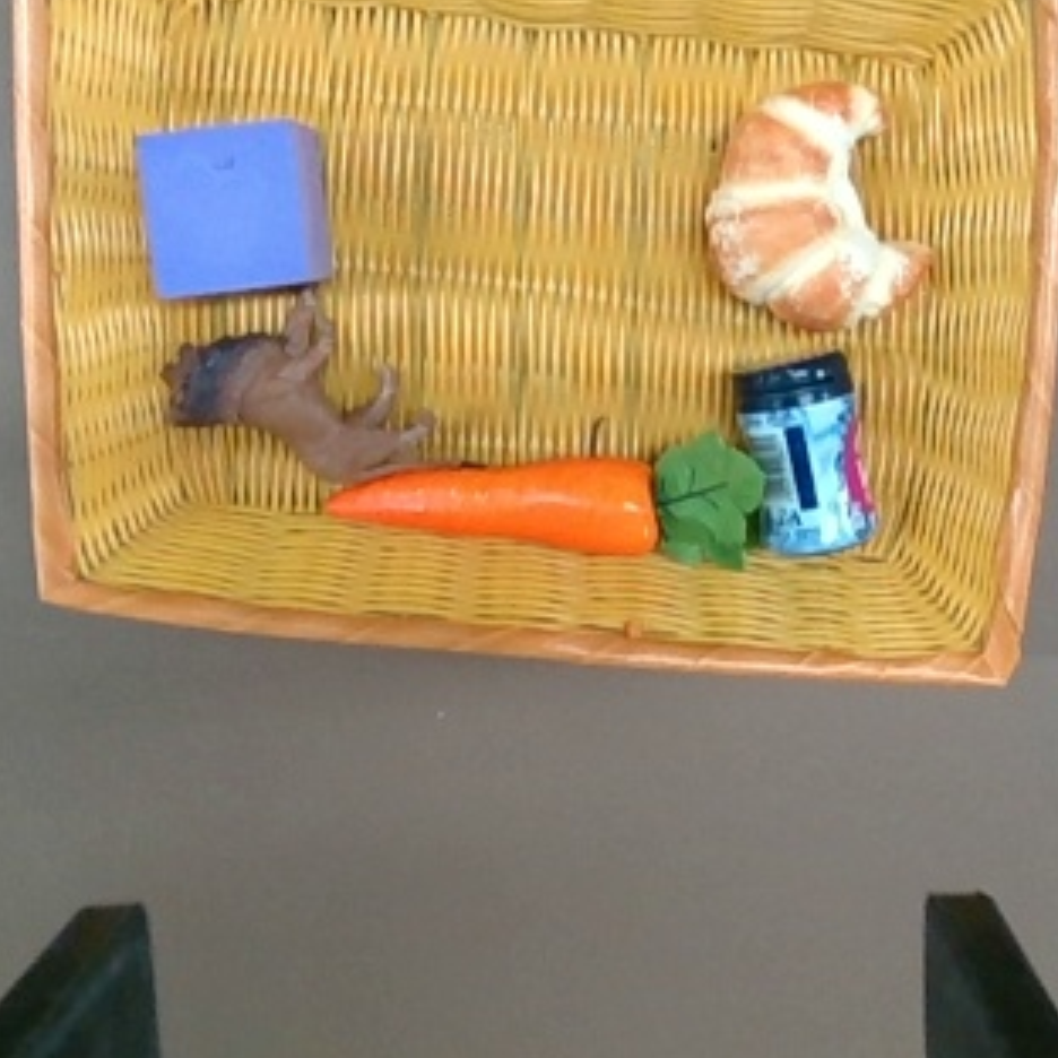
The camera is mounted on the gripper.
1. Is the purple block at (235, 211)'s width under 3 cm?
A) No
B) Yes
A
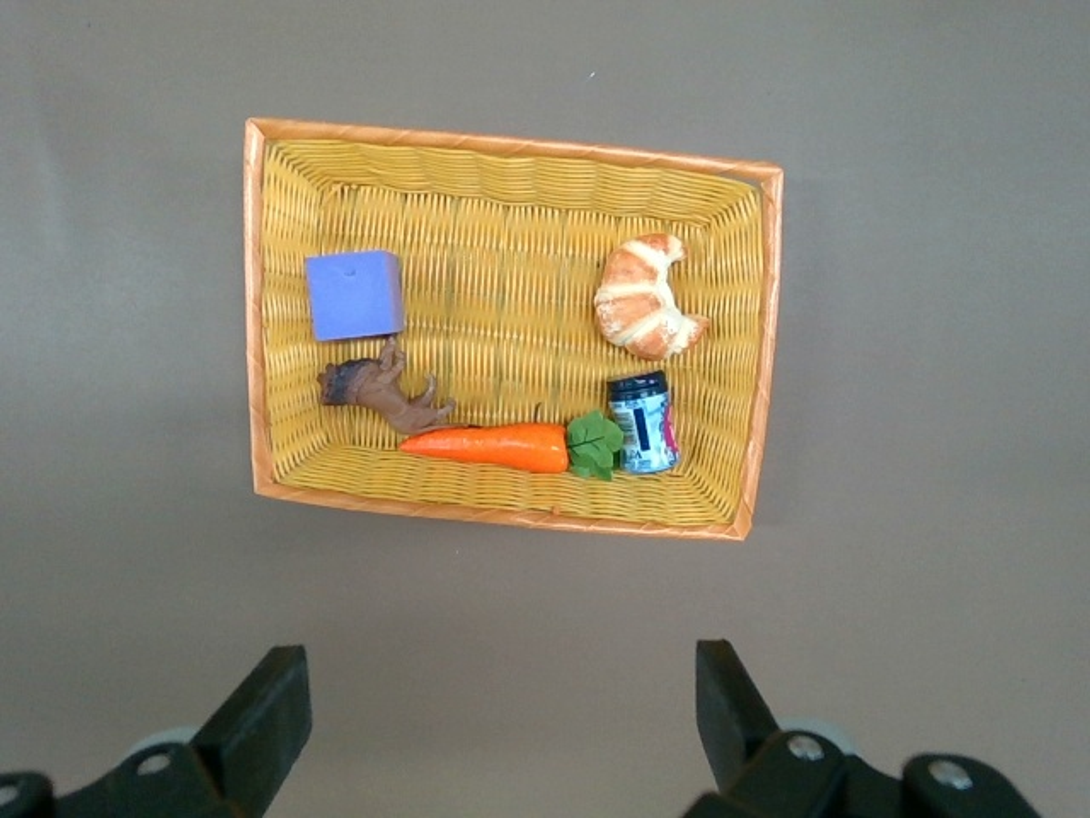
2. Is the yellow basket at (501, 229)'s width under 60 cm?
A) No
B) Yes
B
